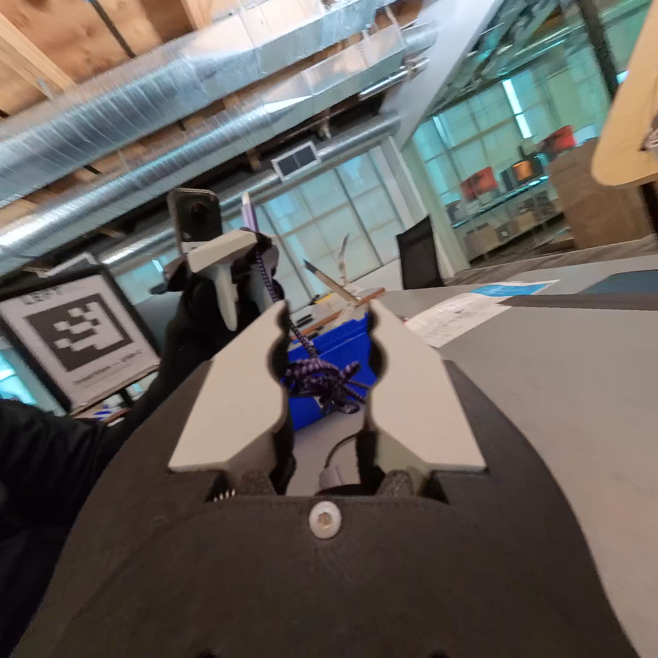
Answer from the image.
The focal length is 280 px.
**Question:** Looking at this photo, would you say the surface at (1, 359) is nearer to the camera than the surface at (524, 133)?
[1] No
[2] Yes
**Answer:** [2] Yes

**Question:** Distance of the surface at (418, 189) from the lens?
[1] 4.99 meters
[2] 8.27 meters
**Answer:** [1] 4.99 meters

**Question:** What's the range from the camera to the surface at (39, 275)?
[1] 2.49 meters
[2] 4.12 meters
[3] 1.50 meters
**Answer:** [2] 4.12 meters

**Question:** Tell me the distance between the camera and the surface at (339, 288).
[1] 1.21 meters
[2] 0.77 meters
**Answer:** [1] 1.21 meters

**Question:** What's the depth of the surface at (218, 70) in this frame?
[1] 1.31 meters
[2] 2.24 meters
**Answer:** [2] 2.24 meters

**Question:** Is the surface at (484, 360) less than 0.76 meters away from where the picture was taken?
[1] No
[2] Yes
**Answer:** [2] Yes

